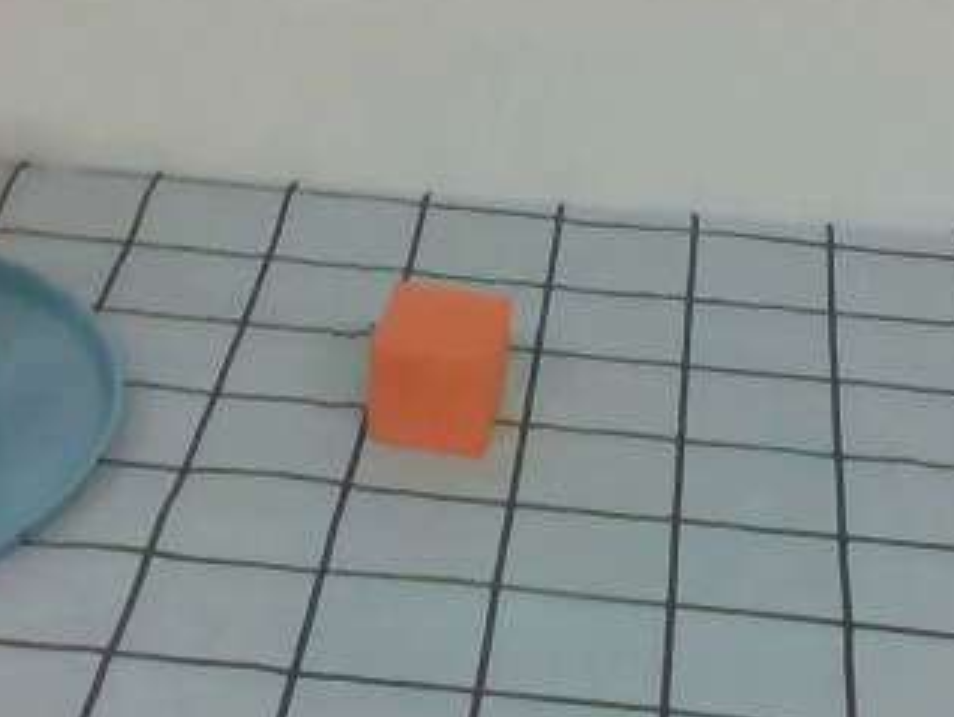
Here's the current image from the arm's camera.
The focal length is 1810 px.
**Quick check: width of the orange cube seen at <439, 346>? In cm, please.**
The orange cube seen at <439, 346>: about 4.0 centimeters.

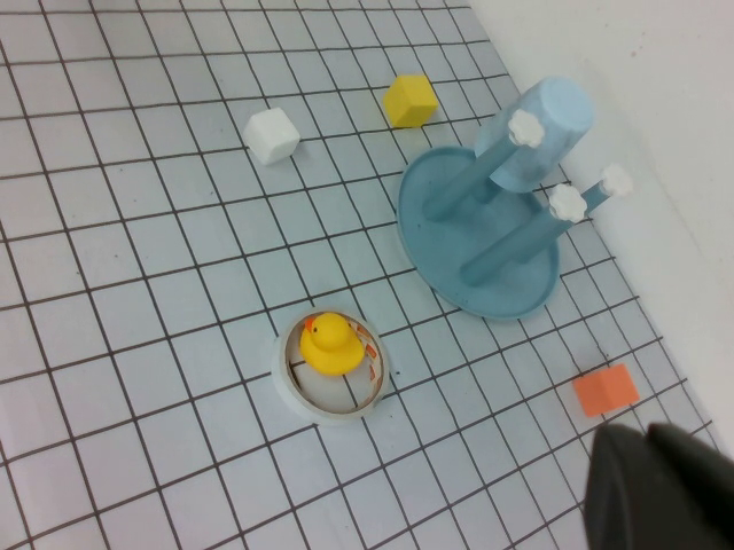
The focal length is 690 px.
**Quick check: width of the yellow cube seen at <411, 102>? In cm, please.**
The yellow cube seen at <411, 102>: about 5.3 centimeters.

